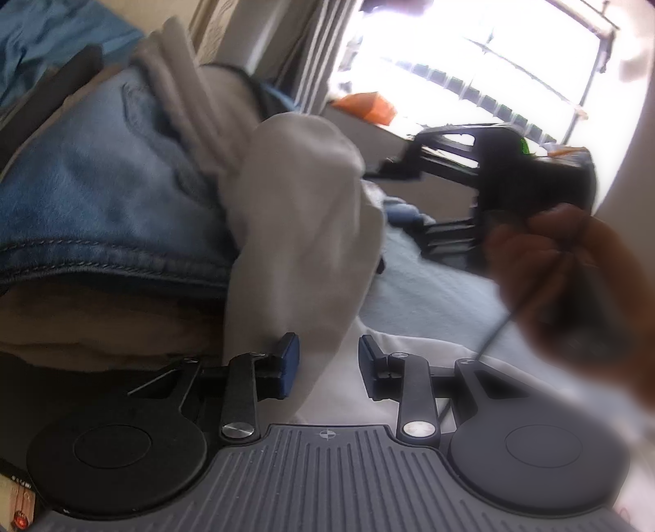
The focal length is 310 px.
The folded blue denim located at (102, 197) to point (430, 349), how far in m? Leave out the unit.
0.282
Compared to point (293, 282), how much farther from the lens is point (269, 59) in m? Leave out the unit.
0.887
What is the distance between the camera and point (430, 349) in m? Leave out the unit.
0.279
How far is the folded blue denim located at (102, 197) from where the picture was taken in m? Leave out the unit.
0.098
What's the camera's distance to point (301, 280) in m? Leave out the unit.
0.148
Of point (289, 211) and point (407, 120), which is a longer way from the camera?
point (407, 120)
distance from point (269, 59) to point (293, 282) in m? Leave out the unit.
1.268
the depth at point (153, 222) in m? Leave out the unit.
0.119
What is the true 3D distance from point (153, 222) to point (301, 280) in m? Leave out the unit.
0.075
